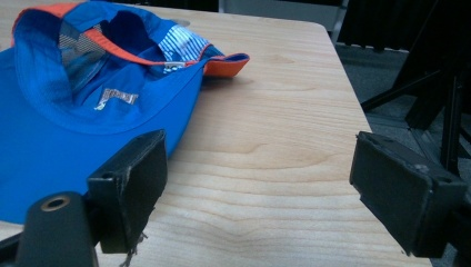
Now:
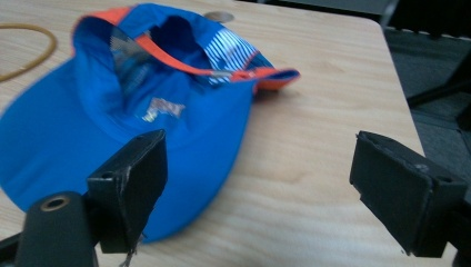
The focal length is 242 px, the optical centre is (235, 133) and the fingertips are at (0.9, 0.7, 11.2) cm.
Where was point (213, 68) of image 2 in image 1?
[168, 60]
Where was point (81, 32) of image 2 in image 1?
[24, 28]
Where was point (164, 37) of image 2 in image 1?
[117, 33]
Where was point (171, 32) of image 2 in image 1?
[124, 29]
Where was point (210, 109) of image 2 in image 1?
[163, 91]
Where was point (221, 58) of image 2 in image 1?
[175, 51]
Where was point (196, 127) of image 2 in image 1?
[148, 111]
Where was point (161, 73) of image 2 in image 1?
[114, 69]
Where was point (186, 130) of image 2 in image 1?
[138, 114]
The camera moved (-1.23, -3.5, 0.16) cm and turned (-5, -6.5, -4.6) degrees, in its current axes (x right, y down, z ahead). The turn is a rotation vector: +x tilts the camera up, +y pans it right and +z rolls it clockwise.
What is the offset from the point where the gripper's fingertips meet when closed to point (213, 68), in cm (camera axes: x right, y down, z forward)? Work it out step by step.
Same point in image 1: (168, 60)
Lens distortion: small
Corrected for the turn = (168, 60) rotated by (5, 6.5, 4.6) degrees = (202, 34)
Shift in y = 34 - 68 = -34 px
Pixels from centre = 34 - 133 = -99 px
Depth = (focal length * move down - pixels from centre * move ahead) / shift = (242 * (-3.5) - (-99) * 0.16) / (-34) = (-847 - (-15.84)) / (-34) = -831.16 / (-34) = 24.4 cm
Right of the camera = (x - centre x) * depth / focal length = (213 - 235) * 24.4 / 242 = -2.2 cm
Down from the camera = (y - centre y) * depth / focal length = (68 - 133) * 24.4 / 242 = -6.6 cm
Offset = (right, down, depth) - fingertips = (-2.2, -6.6, 24.4) - (0.9, 0.7, 11.2) = (-3.1, -7.3, 13.2) cm
Would the fingertips close on that exact spot? no
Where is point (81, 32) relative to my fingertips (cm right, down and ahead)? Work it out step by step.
Same point in image 1: (24, 28)
Lens distortion: small
Corrected for the turn = (24, 28) rotated by (5, 6.5, 4.6) degrees = (70, -3)
Shift in y = -3 - 32 = -35 px
Pixels from centre = -3 - 133 = -136 px
Depth = (focal length * move down - pixels from centre * move ahead) / shift = (242 * (-3.5) - (-136) * 0.16) / (-35) = (-847 - (-21.76)) / (-35) = -825.24 / (-35) = 23.6 cm
Right of the camera = (x - centre x) * depth / focal length = (81 - 235) * 23.6 / 242 = -15.0 cm
Down from the camera = (y - centre y) * depth / focal length = (32 - 133) * 23.6 / 242 = -9.8 cm
Offset = (right, down, depth) - fingertips = (-15.0, -9.8, 23.6) - (0.9, 0.7, 11.2) = (-15.9, -10.5, 12.4) cm
Would the fingertips close on that exact spot? no
